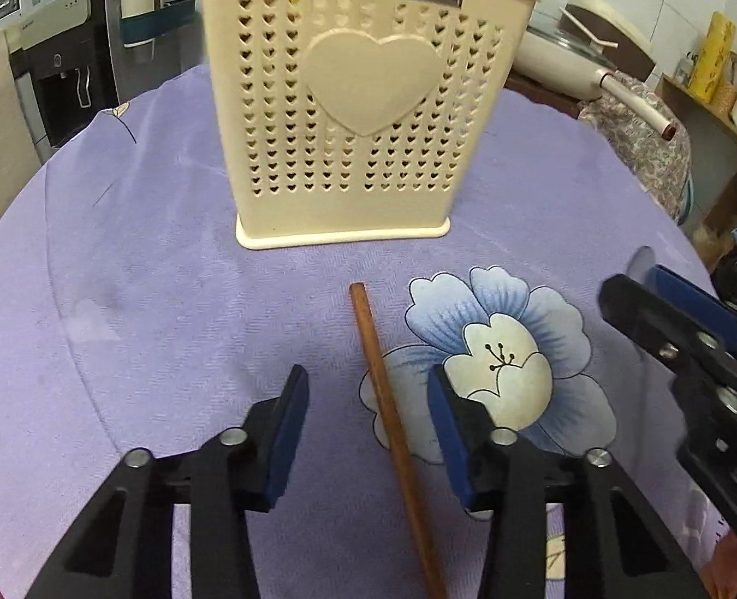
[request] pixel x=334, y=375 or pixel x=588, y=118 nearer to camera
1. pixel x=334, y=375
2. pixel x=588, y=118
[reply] 1.
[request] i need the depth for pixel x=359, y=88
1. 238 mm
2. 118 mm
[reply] 2.
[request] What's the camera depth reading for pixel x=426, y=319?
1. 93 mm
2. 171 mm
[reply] 2.
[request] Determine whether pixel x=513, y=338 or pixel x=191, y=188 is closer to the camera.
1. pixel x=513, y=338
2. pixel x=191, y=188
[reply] 1.
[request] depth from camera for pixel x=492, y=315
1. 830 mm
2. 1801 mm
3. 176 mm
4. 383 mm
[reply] 3.
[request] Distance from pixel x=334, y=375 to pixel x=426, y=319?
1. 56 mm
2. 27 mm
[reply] 1.
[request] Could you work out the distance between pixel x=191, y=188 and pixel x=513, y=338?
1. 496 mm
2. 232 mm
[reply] 2.
